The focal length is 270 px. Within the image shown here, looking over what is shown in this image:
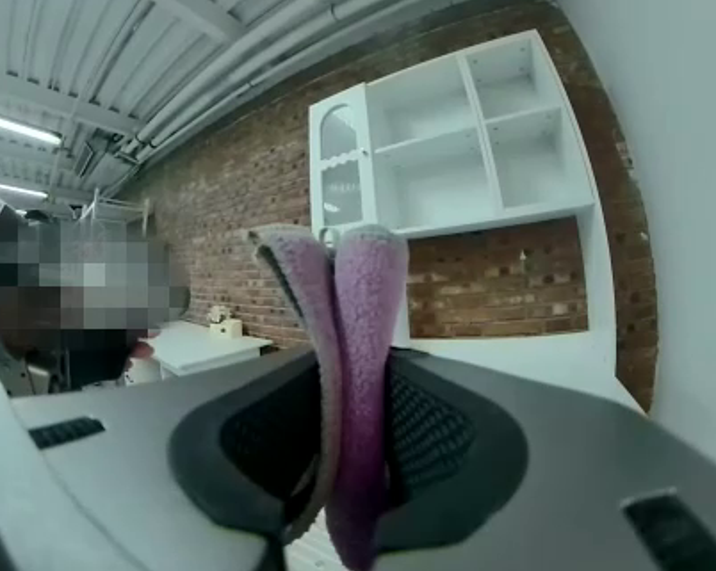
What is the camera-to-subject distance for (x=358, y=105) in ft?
3.07

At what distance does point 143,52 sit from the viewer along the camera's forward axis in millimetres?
1269

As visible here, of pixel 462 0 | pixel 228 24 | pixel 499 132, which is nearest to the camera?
pixel 499 132

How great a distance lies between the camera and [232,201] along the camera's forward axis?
1.85 metres

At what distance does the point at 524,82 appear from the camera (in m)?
0.81

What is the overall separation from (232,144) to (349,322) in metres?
2.31

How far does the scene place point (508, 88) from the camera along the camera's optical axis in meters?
0.85

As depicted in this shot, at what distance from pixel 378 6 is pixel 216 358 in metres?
2.13

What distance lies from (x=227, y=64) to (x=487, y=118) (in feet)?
5.68

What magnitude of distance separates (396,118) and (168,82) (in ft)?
7.57

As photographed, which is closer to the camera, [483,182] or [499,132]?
[499,132]

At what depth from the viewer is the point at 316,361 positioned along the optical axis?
9.8 centimetres

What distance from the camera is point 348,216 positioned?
1012 millimetres

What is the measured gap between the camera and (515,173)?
3.033ft

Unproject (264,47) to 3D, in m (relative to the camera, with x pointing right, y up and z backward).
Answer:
(-0.636, 1.549, -1.263)

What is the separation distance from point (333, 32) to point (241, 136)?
3.539 feet

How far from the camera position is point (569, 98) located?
81.0 centimetres

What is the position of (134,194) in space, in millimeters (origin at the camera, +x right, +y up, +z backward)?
(-3189, 1107, -2973)

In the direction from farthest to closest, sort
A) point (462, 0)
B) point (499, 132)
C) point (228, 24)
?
point (228, 24), point (462, 0), point (499, 132)

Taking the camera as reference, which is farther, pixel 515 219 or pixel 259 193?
pixel 259 193

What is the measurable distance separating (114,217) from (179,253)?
1.56 meters

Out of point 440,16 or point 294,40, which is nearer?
point 440,16

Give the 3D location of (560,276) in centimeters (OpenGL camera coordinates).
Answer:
(81.4, -0.4, -96.1)
